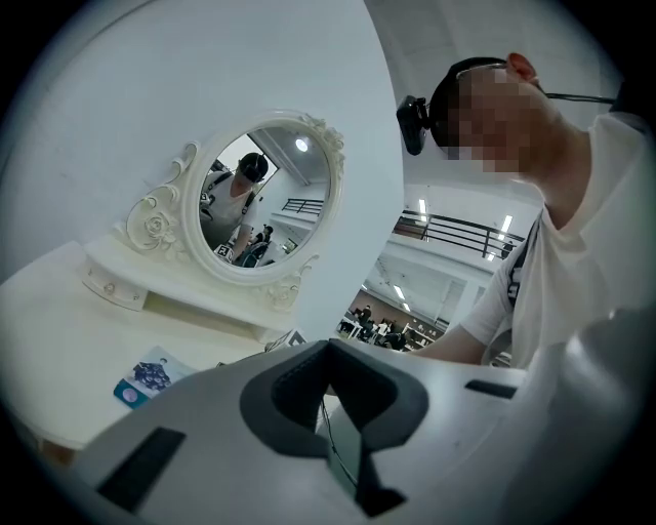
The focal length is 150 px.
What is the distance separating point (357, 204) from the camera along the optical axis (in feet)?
2.55

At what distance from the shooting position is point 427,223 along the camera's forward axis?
9.562 feet

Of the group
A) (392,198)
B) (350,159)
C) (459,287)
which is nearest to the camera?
(350,159)

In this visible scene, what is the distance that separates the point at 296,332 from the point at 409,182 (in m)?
5.03

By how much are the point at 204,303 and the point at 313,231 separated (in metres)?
0.49

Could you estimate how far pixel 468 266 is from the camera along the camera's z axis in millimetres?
2024

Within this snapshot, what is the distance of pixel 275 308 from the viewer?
24.72 inches

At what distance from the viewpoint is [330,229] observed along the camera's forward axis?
2.301 feet

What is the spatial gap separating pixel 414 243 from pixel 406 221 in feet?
2.44

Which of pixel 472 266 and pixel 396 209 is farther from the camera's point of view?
pixel 472 266

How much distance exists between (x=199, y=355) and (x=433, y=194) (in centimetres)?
541.4

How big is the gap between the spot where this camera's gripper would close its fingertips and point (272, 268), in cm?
51.8

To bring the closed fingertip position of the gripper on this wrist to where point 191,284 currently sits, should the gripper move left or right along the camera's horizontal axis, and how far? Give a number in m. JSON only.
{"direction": "left", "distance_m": 0.413}

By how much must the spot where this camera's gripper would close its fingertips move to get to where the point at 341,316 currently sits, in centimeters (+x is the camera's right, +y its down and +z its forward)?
(9.8, 33.7, 98.0)

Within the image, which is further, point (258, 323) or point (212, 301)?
point (258, 323)

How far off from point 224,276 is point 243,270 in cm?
7.0

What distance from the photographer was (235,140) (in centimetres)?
35.0

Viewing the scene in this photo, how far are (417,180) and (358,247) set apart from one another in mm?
4269

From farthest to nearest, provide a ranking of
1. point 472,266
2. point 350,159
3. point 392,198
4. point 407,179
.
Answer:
point 407,179 > point 472,266 > point 392,198 > point 350,159

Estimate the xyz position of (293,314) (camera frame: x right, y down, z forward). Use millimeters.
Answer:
(-161, 247, 714)

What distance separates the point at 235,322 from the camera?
1.687ft

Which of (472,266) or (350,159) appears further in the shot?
(472,266)

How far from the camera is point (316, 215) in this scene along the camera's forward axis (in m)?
0.67

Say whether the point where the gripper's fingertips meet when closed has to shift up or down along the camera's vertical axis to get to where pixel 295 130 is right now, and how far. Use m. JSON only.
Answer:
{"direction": "up", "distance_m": 0.526}

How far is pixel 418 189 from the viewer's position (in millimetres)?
4035

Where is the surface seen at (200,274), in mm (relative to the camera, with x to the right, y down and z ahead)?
(-384, 35, 393)

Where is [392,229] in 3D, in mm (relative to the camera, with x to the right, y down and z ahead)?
(535, -279, 1209)
